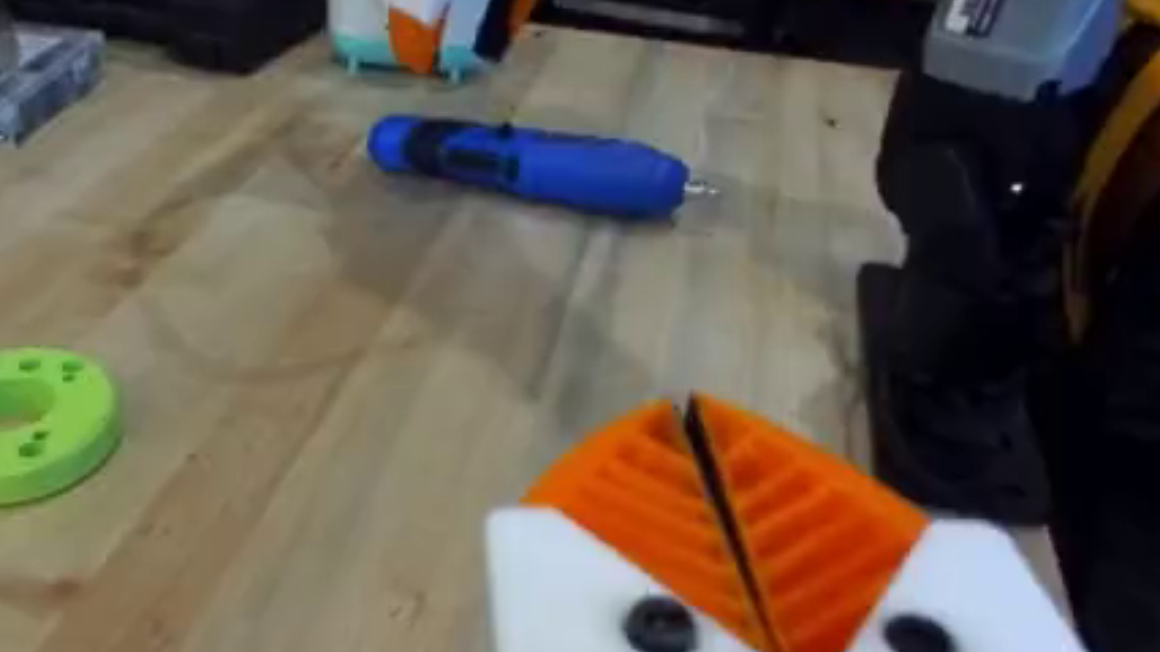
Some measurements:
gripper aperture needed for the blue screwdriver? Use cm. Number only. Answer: 4.1
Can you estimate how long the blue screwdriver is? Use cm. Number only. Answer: 22.2
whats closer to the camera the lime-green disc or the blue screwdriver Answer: lime-green disc
